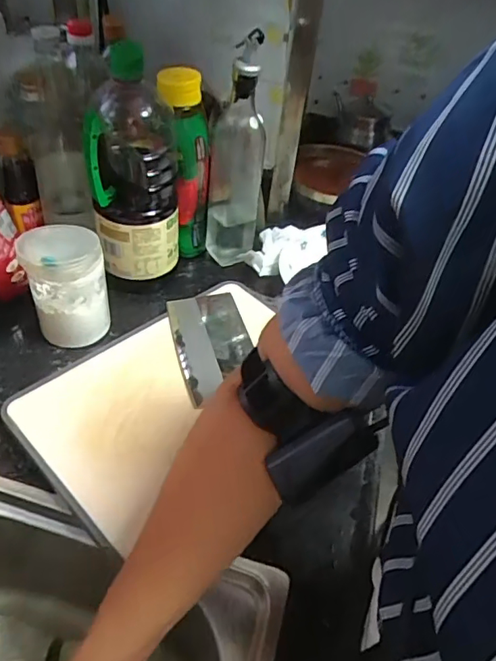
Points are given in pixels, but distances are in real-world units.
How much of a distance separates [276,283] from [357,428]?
0.424m

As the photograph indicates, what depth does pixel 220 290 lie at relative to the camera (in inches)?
27.56

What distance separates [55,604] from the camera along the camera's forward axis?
23.30 inches

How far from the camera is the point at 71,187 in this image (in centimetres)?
71.4

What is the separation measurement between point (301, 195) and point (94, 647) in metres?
0.661

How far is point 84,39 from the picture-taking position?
2.228ft

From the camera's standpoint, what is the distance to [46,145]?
69.4cm

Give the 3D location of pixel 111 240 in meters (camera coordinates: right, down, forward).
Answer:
(-0.171, -0.112, 0.665)

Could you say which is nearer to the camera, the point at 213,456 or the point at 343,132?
the point at 213,456

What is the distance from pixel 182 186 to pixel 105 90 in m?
0.145

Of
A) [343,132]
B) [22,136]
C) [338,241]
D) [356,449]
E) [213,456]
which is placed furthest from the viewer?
[343,132]

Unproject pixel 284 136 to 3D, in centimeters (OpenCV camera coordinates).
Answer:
(5.7, -29.8, 81.4)

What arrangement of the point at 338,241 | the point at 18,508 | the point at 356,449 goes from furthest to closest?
the point at 18,508 > the point at 356,449 > the point at 338,241

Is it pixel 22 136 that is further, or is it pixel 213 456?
pixel 22 136

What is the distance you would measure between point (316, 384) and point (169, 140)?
0.433 meters

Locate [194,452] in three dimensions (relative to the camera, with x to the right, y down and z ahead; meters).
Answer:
(-0.038, 0.087, 0.378)

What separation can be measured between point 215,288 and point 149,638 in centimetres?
42.9

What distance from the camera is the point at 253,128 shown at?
2.221ft

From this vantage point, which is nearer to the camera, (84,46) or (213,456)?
(213,456)

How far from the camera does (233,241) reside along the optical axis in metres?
0.768

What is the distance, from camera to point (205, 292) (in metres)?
0.694

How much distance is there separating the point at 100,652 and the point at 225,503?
12.6 cm

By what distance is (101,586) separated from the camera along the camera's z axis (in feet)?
1.921
